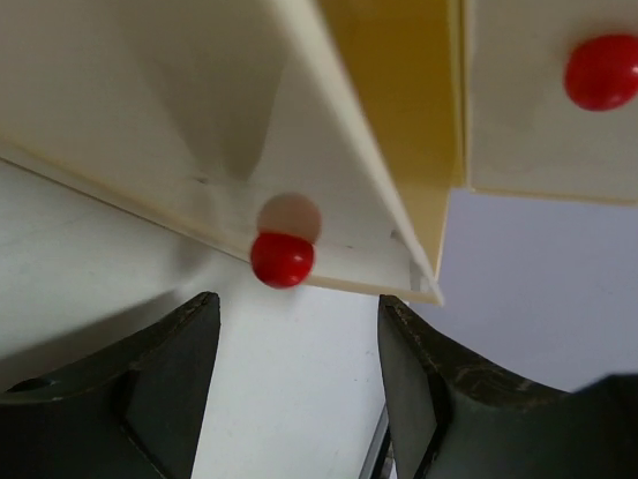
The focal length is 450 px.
point x=344, y=403-point x=278, y=420 closer to camera	point x=278, y=420
3D dist point x=278, y=420 to point x=402, y=260	15.0 centimeters
depth of point x=218, y=443	18.7 centimeters
farther item, point x=420, y=360 vs point x=220, y=286	point x=220, y=286
point x=543, y=174 range from camera	18.9 centimeters
point x=402, y=260 distance to camera	13.8 centimeters
spatial distance point x=220, y=286 to point x=420, y=360	10.6 centimeters
